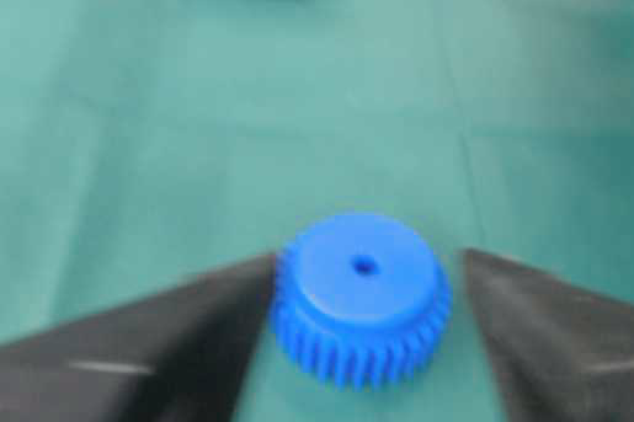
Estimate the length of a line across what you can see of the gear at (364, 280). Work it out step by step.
Real size ≈ 8.8 cm
Edge pixels: (351, 387), (373, 215)
Size in pixels = √((373 - 351)² + (387 - 215)²) = 173 px
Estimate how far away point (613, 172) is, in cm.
53.1
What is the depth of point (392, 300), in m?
0.372
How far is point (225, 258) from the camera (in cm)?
43.3
